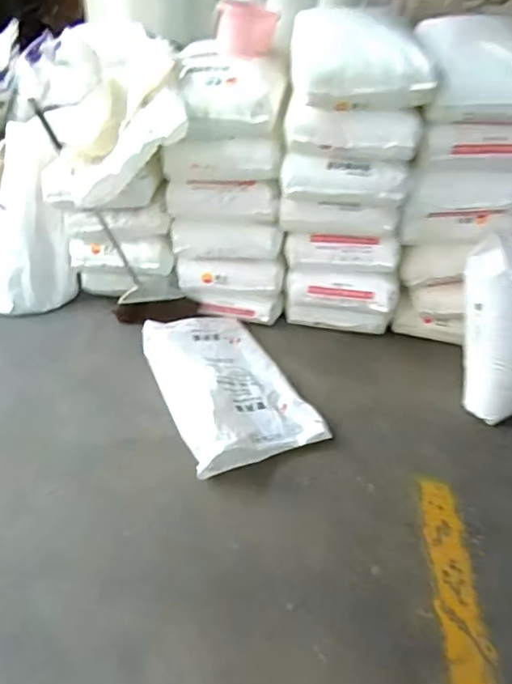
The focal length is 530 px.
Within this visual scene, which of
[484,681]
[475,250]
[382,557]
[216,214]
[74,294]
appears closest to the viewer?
[484,681]

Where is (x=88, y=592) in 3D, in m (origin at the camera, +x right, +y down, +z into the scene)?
(-0.424, 0.634, 1.332)

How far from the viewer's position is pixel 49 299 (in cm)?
196.6

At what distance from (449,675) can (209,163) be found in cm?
154.5

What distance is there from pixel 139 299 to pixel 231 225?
17.05 inches

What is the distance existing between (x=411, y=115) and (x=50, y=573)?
5.154ft

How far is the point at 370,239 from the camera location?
178.3 cm

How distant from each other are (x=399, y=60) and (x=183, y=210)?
2.604 ft

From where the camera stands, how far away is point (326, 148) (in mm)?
1592

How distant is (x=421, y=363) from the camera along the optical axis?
6.549 feet

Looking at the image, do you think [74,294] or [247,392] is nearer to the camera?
[247,392]

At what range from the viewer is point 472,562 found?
1.416 m

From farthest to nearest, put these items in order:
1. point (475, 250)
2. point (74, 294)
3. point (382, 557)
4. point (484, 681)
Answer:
point (74, 294)
point (475, 250)
point (382, 557)
point (484, 681)

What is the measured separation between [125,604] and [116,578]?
0.228 ft

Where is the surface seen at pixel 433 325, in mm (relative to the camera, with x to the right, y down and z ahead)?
(661, -60, 1993)

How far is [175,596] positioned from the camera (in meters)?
1.330

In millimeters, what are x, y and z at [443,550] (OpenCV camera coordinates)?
(512, 570, 1452)

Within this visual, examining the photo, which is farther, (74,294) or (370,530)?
(74,294)

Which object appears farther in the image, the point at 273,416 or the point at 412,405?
the point at 412,405

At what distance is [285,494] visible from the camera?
1.544 metres

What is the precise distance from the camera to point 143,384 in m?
1.776

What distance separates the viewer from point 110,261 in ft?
6.196

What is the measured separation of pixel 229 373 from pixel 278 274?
1.396ft
